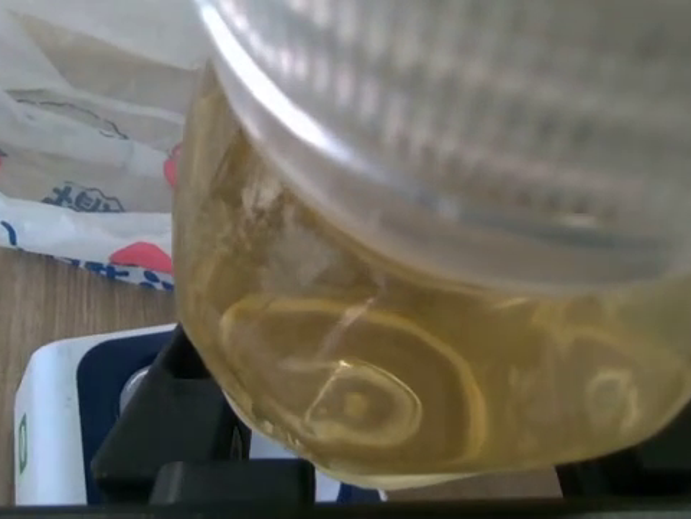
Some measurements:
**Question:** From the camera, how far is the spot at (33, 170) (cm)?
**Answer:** 23.4 cm.

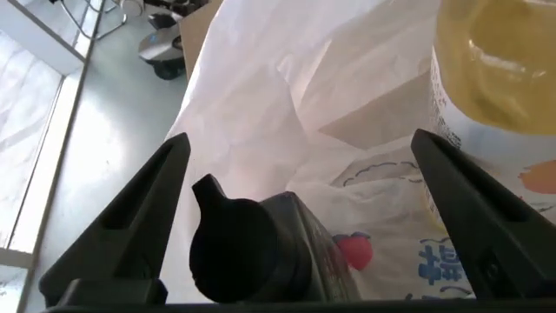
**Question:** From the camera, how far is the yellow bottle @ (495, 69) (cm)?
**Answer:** 8.0 cm.

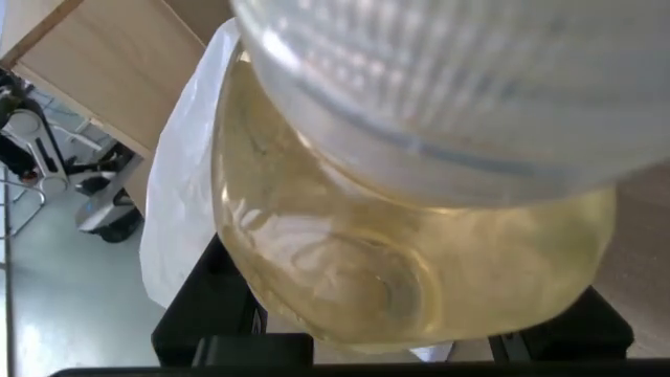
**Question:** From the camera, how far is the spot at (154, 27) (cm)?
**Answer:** 64.6 cm.

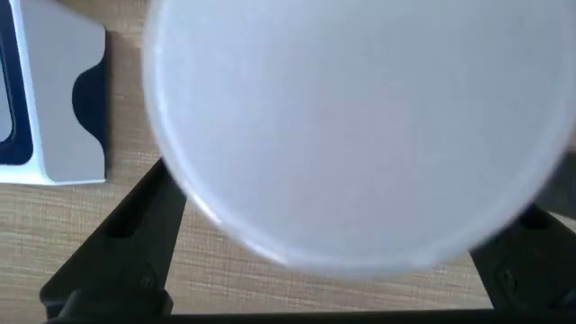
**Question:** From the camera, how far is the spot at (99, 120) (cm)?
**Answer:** 19.8 cm.

